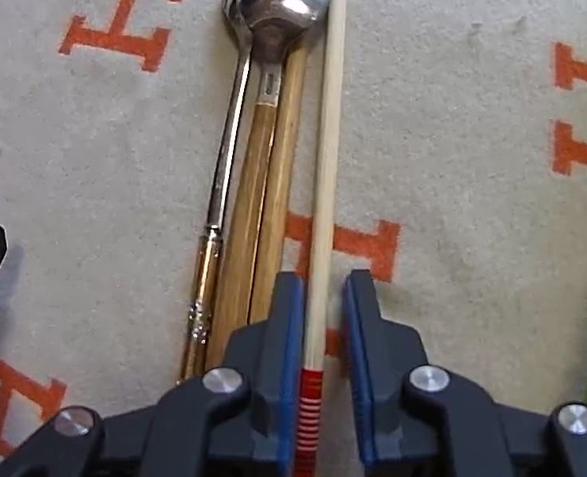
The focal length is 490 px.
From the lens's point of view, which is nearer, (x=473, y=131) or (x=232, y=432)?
(x=232, y=432)

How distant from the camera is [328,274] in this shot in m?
0.131

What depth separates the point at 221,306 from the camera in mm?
133

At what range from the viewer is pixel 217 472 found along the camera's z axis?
0.070 m

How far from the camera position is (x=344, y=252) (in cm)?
13.3

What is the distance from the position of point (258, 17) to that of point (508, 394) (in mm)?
134

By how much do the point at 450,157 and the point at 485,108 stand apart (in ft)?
0.064

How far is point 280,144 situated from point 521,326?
0.281 feet

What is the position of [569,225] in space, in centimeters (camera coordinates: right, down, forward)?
(8.0, -0.1, 12.4)

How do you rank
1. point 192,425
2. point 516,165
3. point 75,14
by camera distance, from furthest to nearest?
point 75,14, point 516,165, point 192,425

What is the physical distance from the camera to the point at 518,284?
12.4cm

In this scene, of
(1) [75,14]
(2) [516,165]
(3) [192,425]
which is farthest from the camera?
(1) [75,14]

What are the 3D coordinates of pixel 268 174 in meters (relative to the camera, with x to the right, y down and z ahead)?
(-0.007, -0.018, 0.136)

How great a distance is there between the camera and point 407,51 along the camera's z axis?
13.8 centimetres

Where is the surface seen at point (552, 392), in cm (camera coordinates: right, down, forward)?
(7.2, 4.6, 11.9)

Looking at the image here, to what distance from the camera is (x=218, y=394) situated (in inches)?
3.11

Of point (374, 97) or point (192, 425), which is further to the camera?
point (374, 97)

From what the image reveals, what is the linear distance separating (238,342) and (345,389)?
0.042m

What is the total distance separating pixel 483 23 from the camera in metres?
0.135

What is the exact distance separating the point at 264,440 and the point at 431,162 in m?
0.091

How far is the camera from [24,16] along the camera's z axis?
6.38 inches

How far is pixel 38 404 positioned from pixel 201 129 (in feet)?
0.350

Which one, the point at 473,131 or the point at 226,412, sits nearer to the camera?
the point at 226,412
